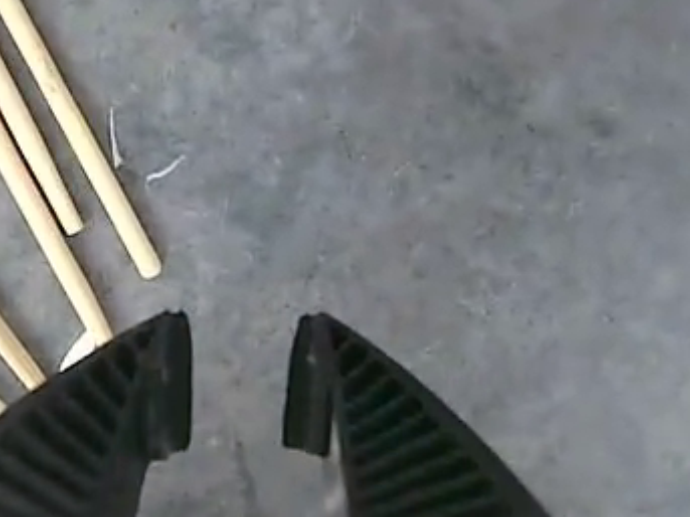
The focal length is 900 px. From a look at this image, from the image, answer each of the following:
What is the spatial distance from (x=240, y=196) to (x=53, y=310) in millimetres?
55

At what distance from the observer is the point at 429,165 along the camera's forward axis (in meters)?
0.224

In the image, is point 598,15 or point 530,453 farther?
point 530,453

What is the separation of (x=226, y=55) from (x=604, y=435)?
13.9cm

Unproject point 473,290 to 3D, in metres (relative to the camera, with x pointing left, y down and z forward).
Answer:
(-0.032, 0.008, 0.234)

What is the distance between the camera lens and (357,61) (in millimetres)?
216

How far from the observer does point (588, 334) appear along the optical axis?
240mm

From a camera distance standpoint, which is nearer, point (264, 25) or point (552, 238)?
point (264, 25)

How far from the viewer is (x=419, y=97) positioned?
0.721ft

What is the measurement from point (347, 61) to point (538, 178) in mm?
56

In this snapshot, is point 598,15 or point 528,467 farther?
point 528,467

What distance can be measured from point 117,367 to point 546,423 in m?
0.155

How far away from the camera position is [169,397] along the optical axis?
0.395ft

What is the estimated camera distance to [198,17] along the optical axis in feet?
0.684

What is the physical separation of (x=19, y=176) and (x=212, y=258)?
0.051 m

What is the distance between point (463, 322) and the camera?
0.236 meters

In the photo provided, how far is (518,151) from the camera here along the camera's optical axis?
226mm

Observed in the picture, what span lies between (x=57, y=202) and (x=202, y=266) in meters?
0.039

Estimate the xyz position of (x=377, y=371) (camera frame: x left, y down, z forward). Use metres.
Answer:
(-0.004, 0.015, 0.120)

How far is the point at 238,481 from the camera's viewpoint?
23.9cm

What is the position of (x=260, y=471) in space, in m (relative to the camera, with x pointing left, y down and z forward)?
(0.022, 0.055, 0.239)
